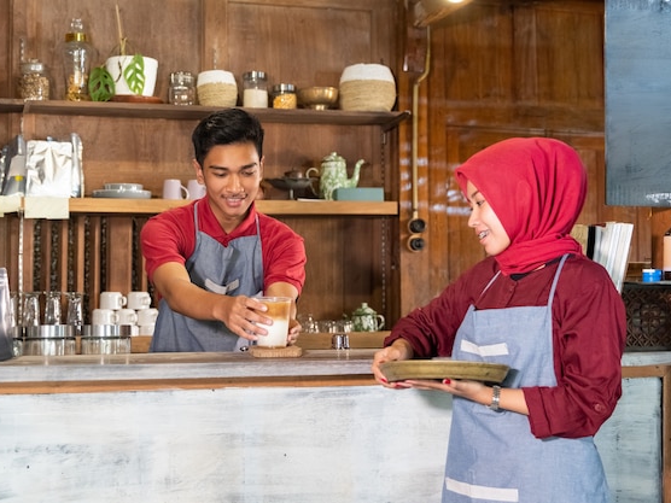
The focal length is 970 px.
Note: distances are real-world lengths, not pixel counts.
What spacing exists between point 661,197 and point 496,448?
4.42 ft

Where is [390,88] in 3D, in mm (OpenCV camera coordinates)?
(282, -837, 4973)

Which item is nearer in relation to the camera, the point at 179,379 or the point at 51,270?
the point at 179,379

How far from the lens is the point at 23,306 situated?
4.28 m

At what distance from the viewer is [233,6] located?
511cm

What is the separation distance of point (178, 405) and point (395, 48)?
133 inches

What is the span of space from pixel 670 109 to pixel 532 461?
1540 mm

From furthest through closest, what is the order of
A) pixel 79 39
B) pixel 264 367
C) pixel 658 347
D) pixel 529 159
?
pixel 79 39 > pixel 658 347 > pixel 264 367 > pixel 529 159

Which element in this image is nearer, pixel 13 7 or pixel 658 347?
pixel 658 347

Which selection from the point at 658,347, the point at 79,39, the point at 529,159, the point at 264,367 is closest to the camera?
the point at 529,159

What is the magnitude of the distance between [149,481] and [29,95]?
287cm

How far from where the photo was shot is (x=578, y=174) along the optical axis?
6.41ft

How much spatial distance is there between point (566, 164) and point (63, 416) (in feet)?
4.15

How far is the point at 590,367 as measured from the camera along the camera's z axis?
6.00ft

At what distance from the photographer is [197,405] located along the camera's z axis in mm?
2320

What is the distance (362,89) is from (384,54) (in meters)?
0.45

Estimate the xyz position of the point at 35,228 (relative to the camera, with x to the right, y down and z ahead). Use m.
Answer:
(-1.50, -0.11, 4.83)

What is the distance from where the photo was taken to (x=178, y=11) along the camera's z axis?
5.04 m

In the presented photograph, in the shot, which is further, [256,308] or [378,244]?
[378,244]

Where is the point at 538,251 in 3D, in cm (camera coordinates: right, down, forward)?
(41, 0, 197)

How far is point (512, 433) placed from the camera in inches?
78.6

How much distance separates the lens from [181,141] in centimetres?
504

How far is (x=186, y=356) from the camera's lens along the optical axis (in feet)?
7.94
